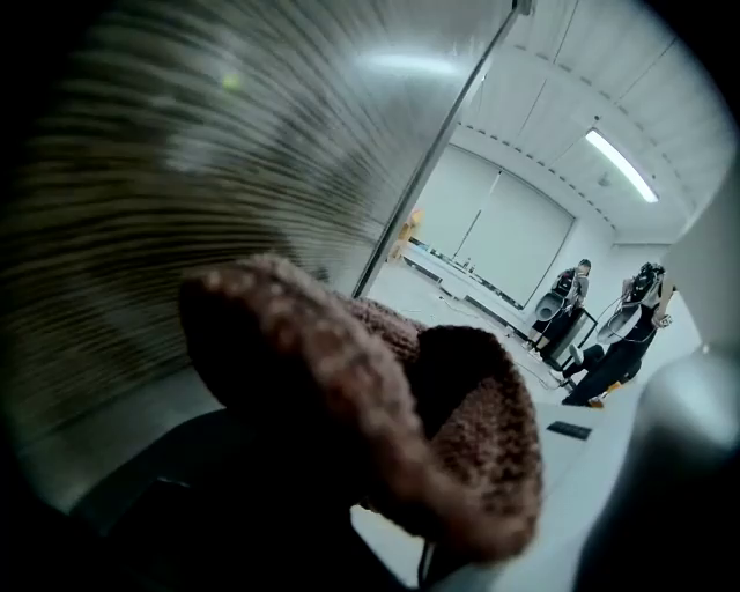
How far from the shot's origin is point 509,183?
2.46 m

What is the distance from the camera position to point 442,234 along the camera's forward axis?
3.19 m

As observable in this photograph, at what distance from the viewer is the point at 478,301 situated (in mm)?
3014

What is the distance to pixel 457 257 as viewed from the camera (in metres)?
3.17

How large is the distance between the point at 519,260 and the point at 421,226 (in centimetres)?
203.8

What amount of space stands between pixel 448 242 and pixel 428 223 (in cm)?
53.6

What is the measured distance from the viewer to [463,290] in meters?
2.73

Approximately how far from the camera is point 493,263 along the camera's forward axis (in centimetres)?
292.0

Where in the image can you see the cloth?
(380, 405)

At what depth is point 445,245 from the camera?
321.0cm

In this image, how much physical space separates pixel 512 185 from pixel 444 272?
2.20 m

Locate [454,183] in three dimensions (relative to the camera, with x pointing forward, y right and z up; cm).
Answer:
(287.8, 158.5, 218.1)

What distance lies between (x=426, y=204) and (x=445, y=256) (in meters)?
1.12

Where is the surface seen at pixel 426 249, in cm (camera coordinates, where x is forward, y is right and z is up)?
(337.9, 106.2, 93.1)

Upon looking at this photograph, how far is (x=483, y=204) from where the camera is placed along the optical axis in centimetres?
276.7
